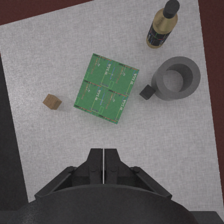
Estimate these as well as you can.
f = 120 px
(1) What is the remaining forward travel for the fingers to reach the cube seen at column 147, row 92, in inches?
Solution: 10.7
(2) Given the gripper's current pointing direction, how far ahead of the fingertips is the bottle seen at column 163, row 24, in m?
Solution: 0.276
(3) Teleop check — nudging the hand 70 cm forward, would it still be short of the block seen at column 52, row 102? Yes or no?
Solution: no
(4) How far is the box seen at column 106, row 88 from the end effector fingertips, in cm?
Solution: 27.0
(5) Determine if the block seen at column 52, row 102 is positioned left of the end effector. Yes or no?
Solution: yes
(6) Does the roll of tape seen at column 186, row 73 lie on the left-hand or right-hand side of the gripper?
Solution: right
